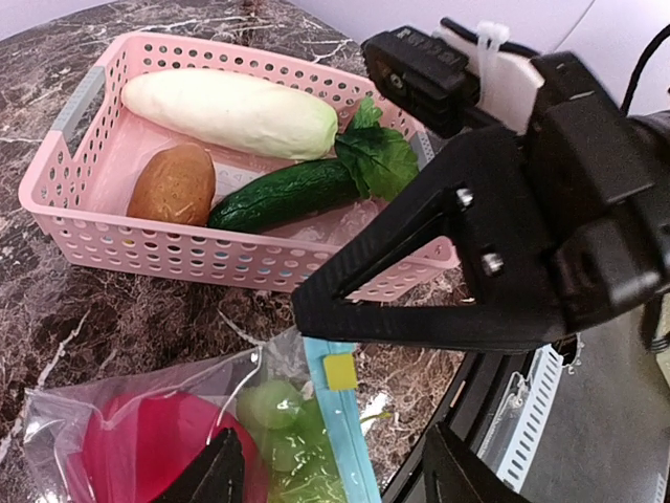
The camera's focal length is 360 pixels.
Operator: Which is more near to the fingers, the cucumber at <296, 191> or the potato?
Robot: potato
